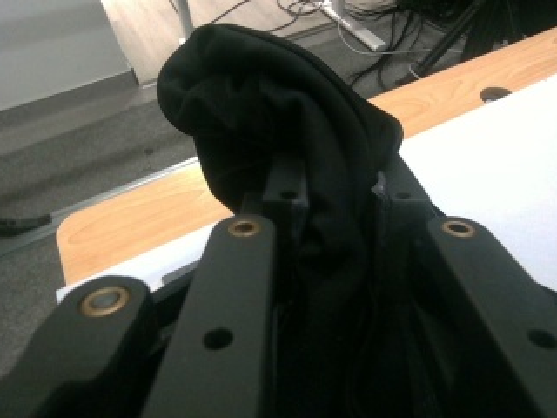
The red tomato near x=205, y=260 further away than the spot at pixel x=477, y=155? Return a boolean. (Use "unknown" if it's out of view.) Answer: unknown
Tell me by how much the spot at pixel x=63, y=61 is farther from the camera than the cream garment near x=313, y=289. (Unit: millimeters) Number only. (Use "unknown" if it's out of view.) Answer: unknown
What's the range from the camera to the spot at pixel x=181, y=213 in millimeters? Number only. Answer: 393
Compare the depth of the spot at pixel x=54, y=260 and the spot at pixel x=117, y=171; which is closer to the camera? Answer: spot at pixel x=54, y=260
